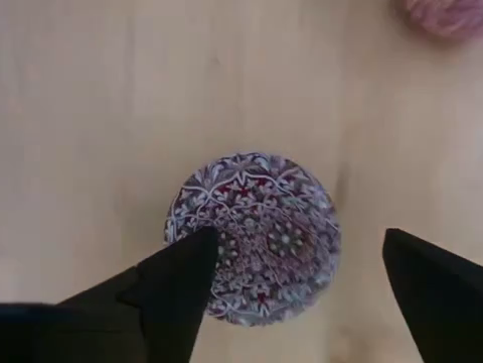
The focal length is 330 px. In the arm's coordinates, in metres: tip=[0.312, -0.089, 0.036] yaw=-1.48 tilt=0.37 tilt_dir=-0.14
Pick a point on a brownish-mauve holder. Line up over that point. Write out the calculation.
Brownish-mauve holder: pixel (254, 234)
Where the gripper would land: (298, 241)
Error right in the image ≈ -0.015 m
Error up in the image ≈ 0.002 m
Image right, in the arm's axes = (cos(yaw), sin(yaw)) = (cos(-1.48), sin(-1.48)) = (0.091, -0.996)
Image up, in the arm's axes = (-sin(yaw), cos(yaw)) = (0.996, 0.091)
Move = error right * image right + error up * image up = -0.015 * (0.091, -0.996) + 0.002 * (0.996, 0.091) = (0.001, 0.015) m
Target = tip + move = (0.312, -0.089) + (0.001, 0.015) = (0.313, -0.074) m
Distance to move = sqrt(0.001^2 + 0.015^2) = 0.015 m
Lined up before moving (within 0.02 m)? 0.015 < 0.02, so yes
